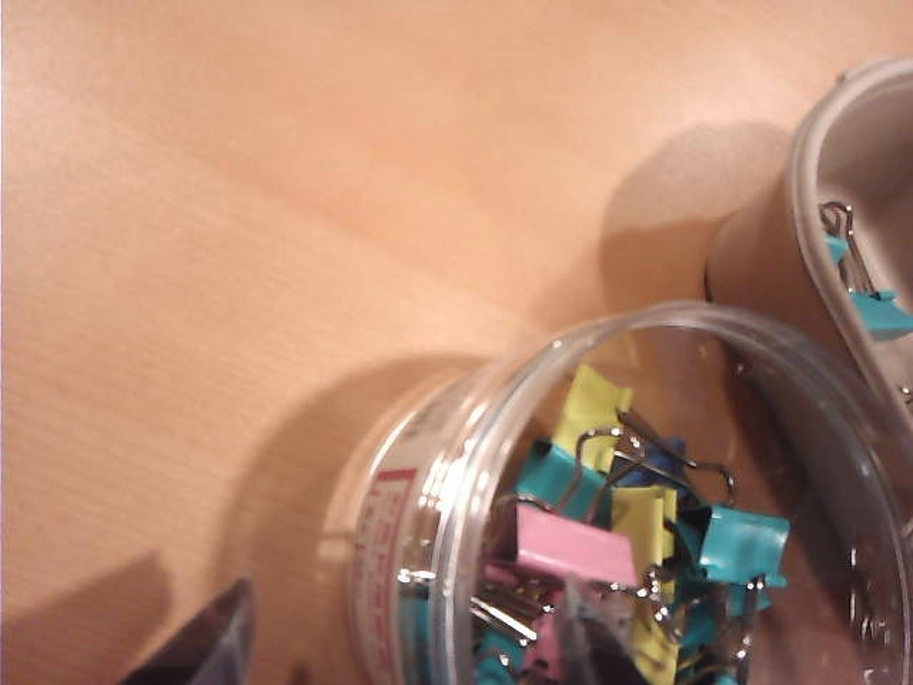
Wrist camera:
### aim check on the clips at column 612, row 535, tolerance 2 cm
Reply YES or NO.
NO.

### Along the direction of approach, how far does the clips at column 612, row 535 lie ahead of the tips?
2.8 cm.

